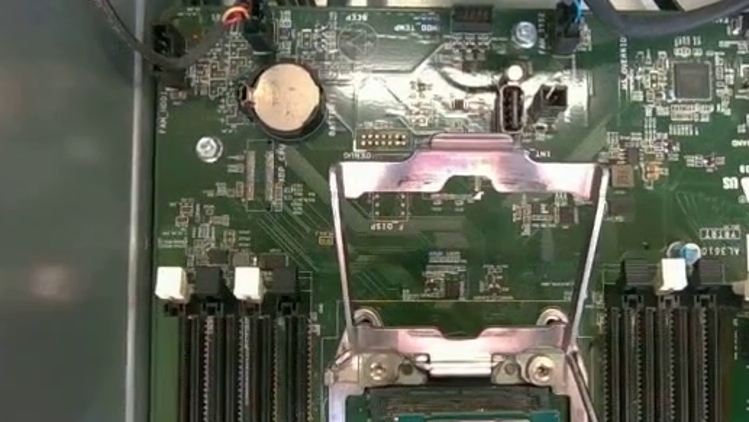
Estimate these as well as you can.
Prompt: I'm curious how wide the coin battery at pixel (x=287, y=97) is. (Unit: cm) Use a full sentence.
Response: The coin battery at pixel (x=287, y=97) is approximately 2.4 centimetres in width.

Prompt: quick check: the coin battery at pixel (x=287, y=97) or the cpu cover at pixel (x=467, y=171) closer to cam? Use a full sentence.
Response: From the camera's viewpoint, the closer of the coin battery at pixel (x=287, y=97) and the cpu cover at pixel (x=467, y=171) is the cpu cover.

